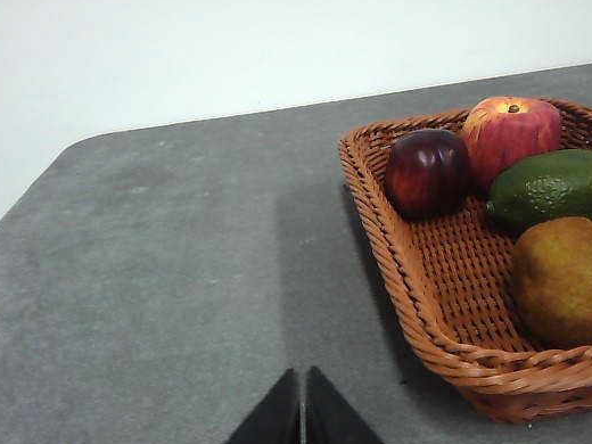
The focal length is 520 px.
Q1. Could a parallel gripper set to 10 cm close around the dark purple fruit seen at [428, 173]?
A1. Yes.

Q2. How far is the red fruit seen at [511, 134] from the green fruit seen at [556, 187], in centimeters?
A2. 6 cm.

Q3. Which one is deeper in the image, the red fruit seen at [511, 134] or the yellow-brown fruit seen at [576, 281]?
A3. The red fruit.

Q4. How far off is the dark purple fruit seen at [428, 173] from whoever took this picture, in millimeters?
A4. 355 mm.

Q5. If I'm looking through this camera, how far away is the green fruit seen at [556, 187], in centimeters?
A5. 32 cm.

